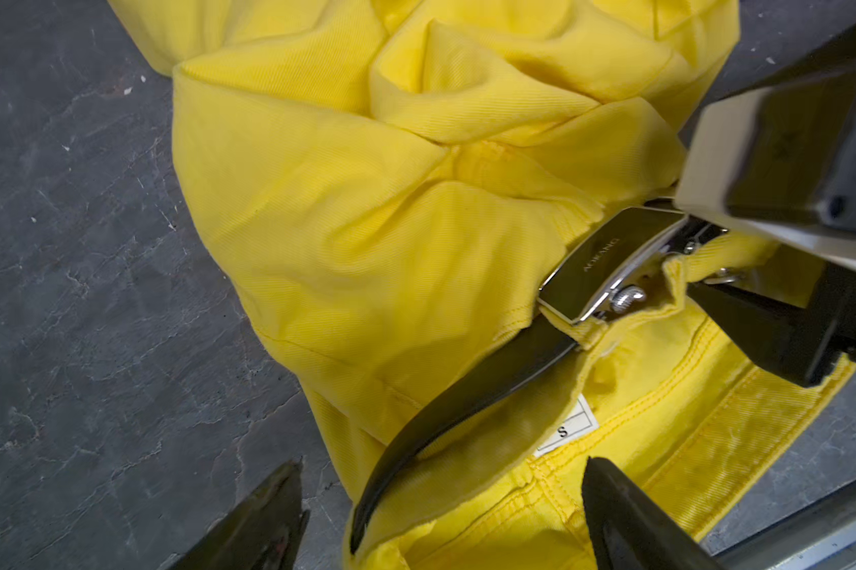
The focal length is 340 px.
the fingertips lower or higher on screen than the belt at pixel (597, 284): lower
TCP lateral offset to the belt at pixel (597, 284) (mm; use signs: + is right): 61
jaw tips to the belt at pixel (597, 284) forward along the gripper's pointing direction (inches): 2.4
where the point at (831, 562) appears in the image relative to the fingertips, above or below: below
